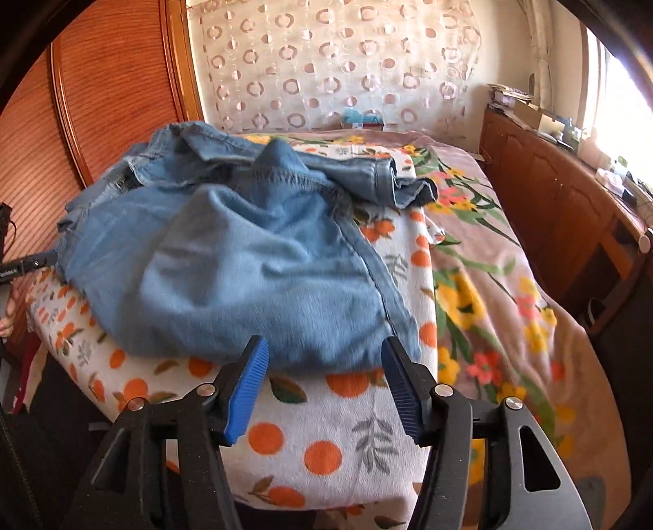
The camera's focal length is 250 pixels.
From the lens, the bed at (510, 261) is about 21.4 inches away.
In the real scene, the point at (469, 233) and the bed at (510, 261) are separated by 5.6 inches, point to point.
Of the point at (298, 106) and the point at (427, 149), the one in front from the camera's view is the point at (427, 149).
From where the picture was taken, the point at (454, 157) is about 41.9 inches away.
